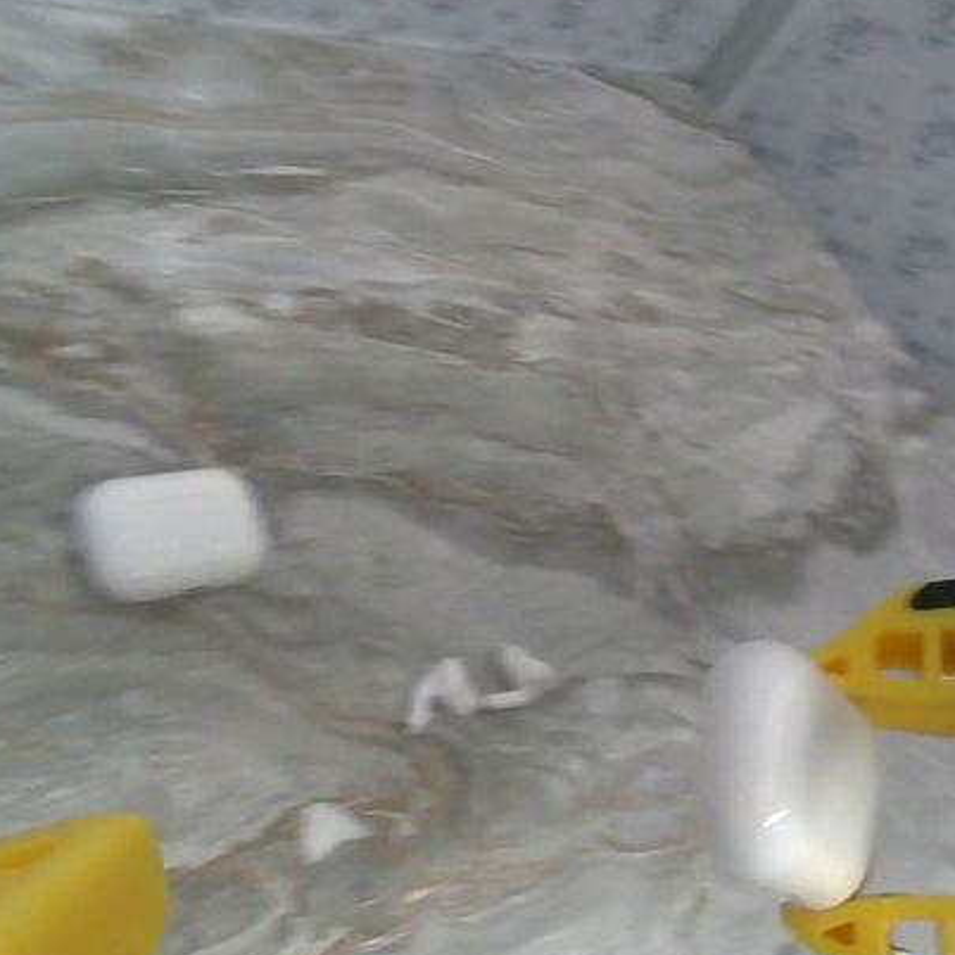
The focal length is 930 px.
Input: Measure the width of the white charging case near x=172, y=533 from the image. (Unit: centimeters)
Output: roughly 4.1 cm
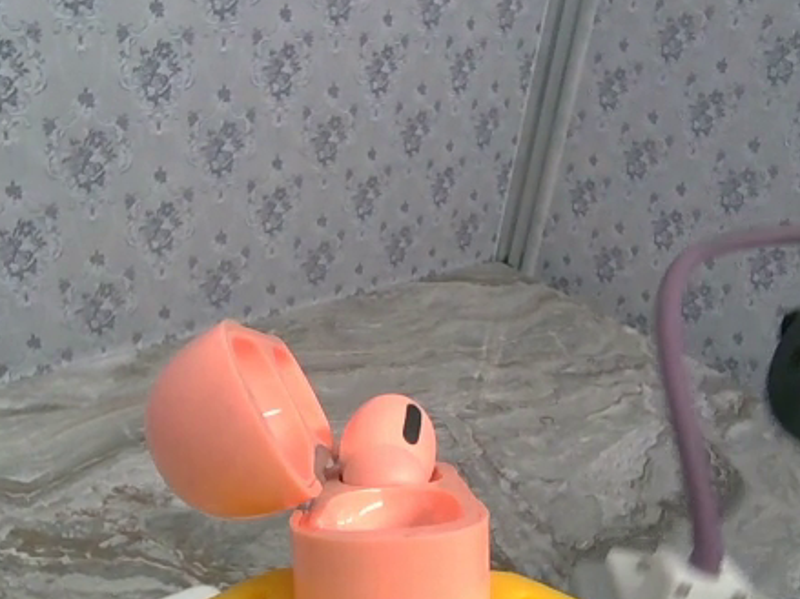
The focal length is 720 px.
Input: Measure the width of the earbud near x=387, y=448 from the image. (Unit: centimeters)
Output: roughly 1.2 cm
